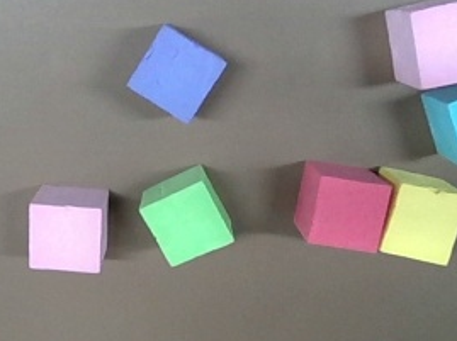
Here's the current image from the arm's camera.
- To move the pale pink foam cube at x=68, y=216 away from the middle of the image, do I slide it left or right? Answer in JSON.
- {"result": "left"}
- If tape were laid horizontally from the left edge of the picture, which would it reach only using more tape, the pink block at x=442, y=38 or the pale pink foam cube at x=68, y=216? Answer in JSON.
- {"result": "the pink block"}
